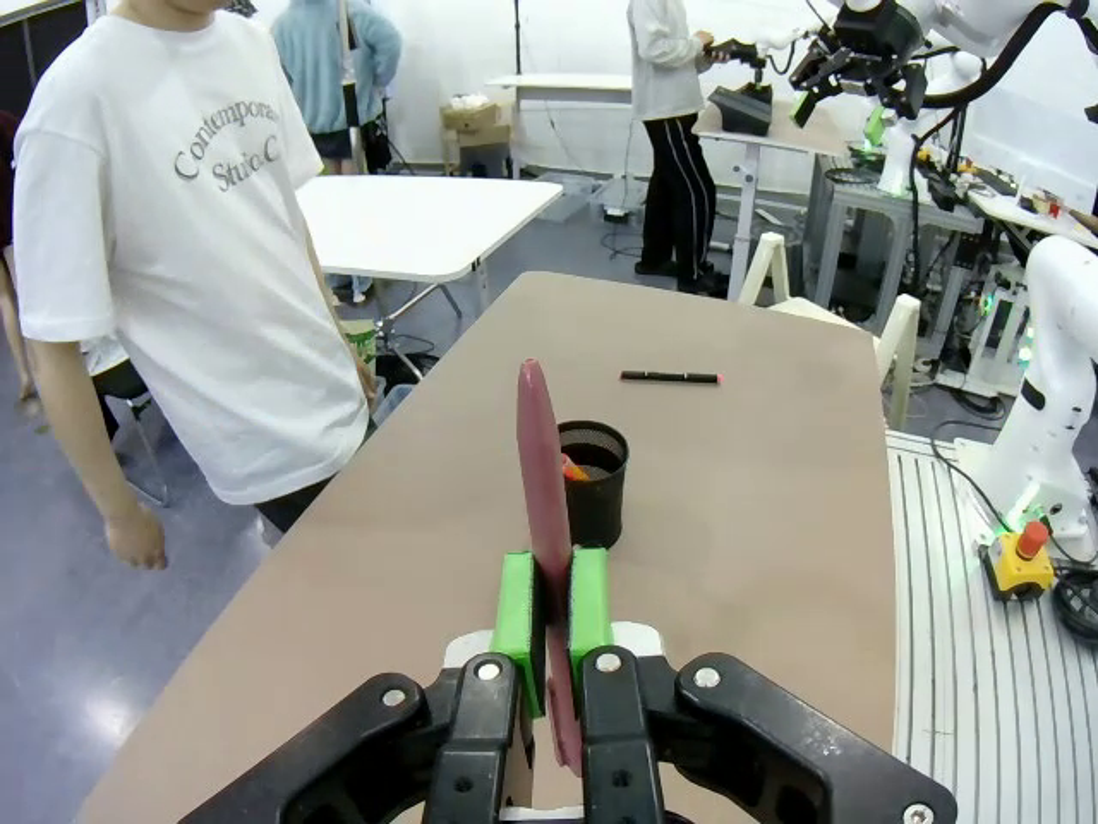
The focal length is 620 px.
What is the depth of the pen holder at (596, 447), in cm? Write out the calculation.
True size ≈ 11.7 cm
Edges: (592, 423), (604, 546)
Size in the image = √((604 - 592)² + (546 - 423)²) = 124 px
Distance = focal length × true size / size in the image = 620 × 11.7 / 124 = 58.5 cm
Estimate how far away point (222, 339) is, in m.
0.611
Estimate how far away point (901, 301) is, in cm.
110.3
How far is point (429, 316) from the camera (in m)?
2.841
